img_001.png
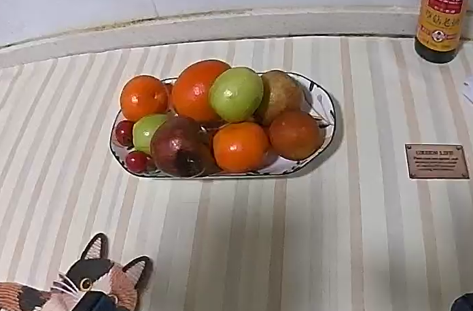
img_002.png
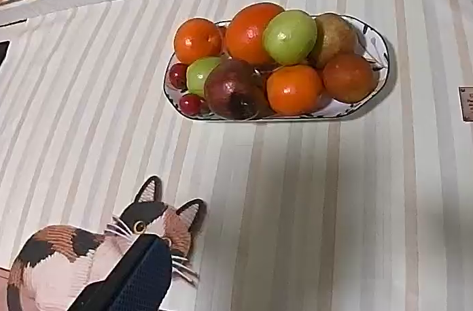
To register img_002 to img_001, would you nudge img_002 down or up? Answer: down
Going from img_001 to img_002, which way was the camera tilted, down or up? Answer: down
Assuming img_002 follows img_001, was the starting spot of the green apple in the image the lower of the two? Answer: yes
